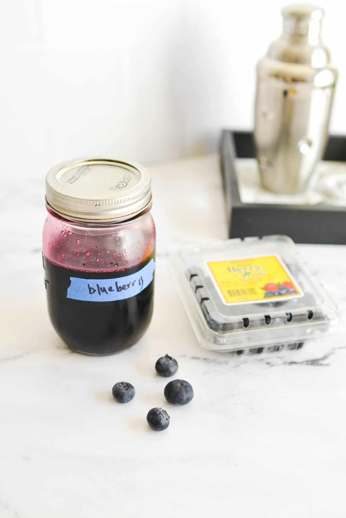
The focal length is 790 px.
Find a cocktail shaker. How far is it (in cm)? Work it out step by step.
Pixel: (293, 102)
Opposite edges: (284, 192), (304, 4)
Size in pixels = √((304 − 284)² + (192 − 4)²) = 189 px
Actual size ≈ 18.9 cm
Depth = focal length × actual size / size in pixels = 790 × 18.9 / 189 = 79.0 cm
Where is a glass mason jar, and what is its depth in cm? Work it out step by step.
Pixel: (99, 253)
Opposite edges: (97, 160), (100, 354)
Size in pixels = √((100 − 97)² + (354 − 160)²) = 194 px
Actual size ≈ 13.8 cm
Depth = focal length × actual size / size in pixels = 790 × 13.8 / 194 = 56.2 cm
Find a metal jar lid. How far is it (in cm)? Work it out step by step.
Pixel: (97, 189)
Opposite edges: (45, 189), (150, 190)
Size in pixels = √((150 − 45)² + (190 − 189)²) = 105 px
Actual size ≈ 7.2 cm
Depth = focal length × actual size / size in pixels = 790 × 7.2 / 105 = 54.2 cm
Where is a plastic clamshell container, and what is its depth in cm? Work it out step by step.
Pixel: (252, 303)
Opposite edges: (177, 275), (339, 317)
Size in pixels = √((339 − 177)² + (317 − 275)²) = 167 px
Actual size ≈ 13.4 cm
Depth = focal length × actual size / size in pixels = 790 × 13.4 / 167 = 63.4 cm
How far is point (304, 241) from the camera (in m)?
0.771
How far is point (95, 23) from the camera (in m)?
0.807
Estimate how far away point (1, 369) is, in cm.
59.0
